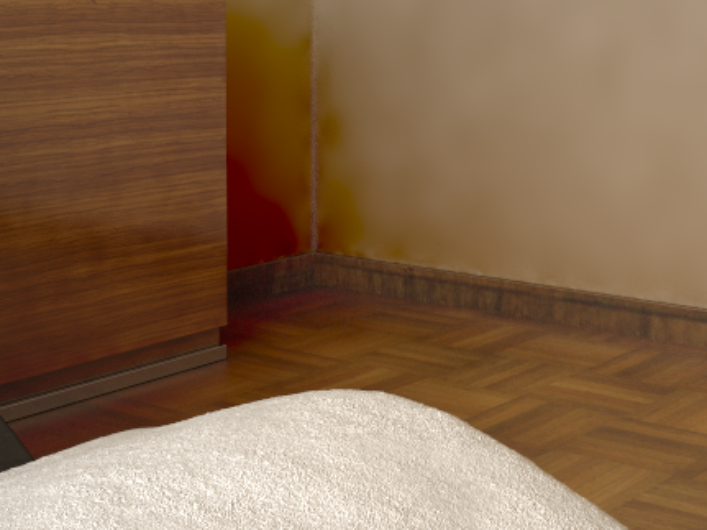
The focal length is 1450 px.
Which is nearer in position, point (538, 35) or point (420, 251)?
point (538, 35)

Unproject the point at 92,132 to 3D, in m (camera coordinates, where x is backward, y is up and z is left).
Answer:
(-3.24, 0.29, 0.57)

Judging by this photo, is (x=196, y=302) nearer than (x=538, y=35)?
Yes

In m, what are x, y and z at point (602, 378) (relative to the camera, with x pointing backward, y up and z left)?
(-3.42, -0.26, -0.58)

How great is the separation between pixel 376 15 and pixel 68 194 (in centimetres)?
132

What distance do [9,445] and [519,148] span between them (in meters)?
2.29

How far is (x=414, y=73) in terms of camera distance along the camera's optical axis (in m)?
4.14

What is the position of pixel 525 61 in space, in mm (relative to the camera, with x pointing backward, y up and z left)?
(-3887, 546, -465)

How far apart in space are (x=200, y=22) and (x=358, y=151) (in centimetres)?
100

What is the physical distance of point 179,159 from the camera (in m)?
3.45

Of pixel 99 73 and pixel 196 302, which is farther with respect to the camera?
pixel 196 302

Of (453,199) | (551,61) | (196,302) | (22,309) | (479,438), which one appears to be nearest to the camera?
(479,438)

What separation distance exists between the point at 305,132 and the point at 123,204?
1.16 m

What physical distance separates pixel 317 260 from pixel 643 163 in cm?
119

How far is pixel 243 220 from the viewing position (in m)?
4.26

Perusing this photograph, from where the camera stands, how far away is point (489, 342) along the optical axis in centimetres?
377

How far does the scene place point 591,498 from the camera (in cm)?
266

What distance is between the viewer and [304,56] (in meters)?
4.36

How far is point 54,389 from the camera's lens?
130 inches

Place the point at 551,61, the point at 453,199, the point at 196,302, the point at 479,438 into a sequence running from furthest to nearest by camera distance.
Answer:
the point at 453,199
the point at 551,61
the point at 196,302
the point at 479,438

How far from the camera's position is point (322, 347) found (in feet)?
12.3

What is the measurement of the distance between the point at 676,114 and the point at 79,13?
1.49 m

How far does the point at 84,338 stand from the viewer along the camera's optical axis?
3.31 m
